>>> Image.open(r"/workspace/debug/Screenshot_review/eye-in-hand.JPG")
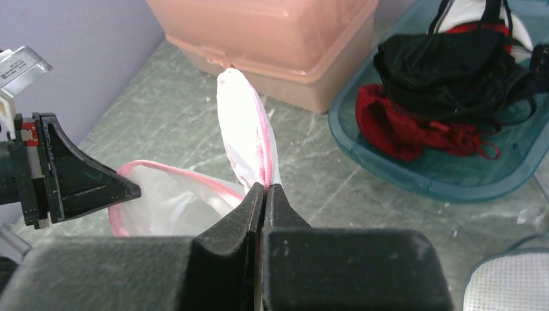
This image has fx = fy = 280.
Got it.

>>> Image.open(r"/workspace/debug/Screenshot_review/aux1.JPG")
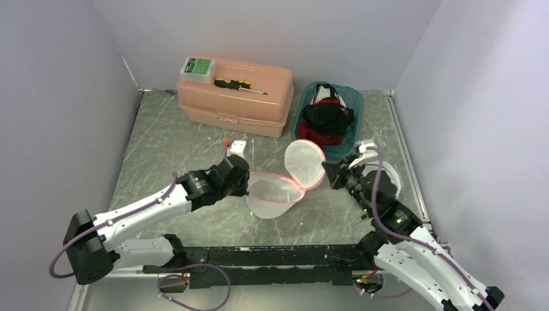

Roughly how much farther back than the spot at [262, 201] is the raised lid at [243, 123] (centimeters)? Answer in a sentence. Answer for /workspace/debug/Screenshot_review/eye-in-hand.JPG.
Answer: The raised lid at [243, 123] sits 4 cm further back.
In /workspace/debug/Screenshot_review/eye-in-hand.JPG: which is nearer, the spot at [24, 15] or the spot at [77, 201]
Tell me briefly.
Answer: Closer: the spot at [77, 201]
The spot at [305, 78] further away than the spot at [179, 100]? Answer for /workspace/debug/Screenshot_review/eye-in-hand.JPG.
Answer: No.
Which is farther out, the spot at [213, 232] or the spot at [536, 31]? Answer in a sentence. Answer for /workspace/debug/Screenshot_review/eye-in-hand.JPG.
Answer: I think the spot at [536, 31].
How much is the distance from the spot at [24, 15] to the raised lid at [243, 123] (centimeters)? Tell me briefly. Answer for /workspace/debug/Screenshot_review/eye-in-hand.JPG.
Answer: Close to 76 cm.
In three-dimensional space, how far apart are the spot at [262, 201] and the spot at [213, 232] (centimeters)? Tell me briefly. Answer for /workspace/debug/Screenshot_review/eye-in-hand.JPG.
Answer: About 4 cm.
